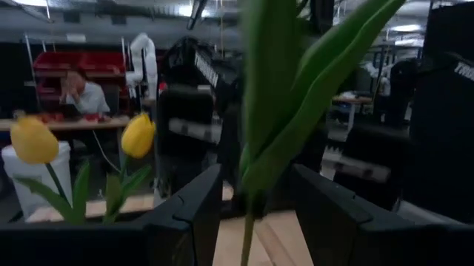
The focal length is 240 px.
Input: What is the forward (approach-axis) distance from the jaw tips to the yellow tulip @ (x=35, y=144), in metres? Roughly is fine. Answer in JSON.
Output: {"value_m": 0.12}
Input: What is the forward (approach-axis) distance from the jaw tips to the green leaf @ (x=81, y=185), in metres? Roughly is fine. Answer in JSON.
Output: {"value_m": 0.14}
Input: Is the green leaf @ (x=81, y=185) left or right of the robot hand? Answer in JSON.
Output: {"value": "left"}
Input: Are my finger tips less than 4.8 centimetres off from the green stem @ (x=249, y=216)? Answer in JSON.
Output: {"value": true}
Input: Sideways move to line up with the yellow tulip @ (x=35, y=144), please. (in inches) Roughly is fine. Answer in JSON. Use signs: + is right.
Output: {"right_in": -8}
